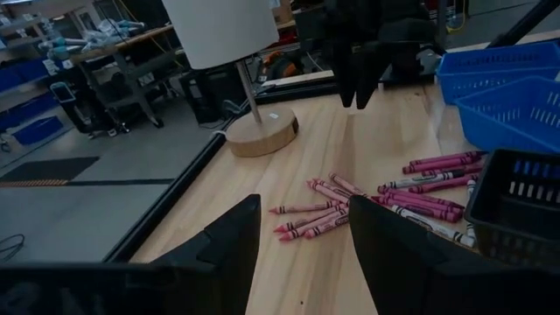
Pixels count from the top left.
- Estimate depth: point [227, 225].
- 7.7cm
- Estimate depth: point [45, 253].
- 193.1cm
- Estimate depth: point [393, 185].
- 34.6cm
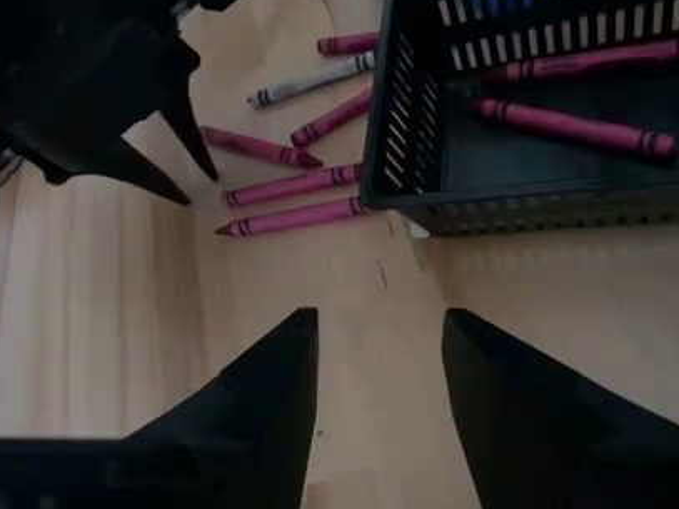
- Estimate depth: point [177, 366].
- 26.0cm
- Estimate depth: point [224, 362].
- 25.0cm
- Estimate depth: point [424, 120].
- 24.1cm
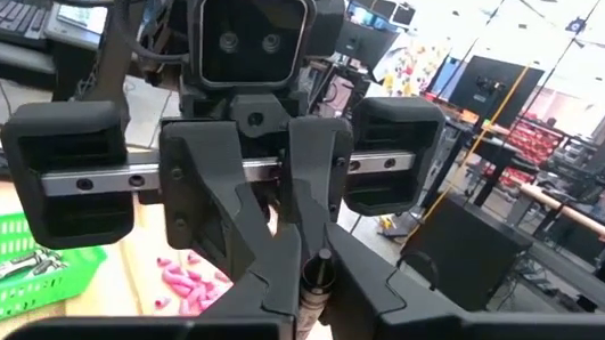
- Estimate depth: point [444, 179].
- 356.3cm
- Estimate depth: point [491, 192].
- 285.8cm
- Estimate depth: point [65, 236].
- 15.4cm
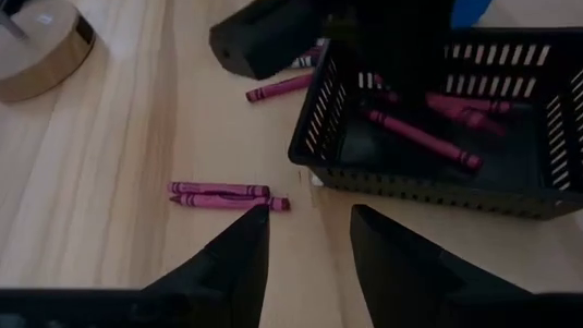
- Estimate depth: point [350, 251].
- 21.7cm
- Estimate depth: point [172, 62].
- 35.8cm
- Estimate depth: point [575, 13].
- 27.9cm
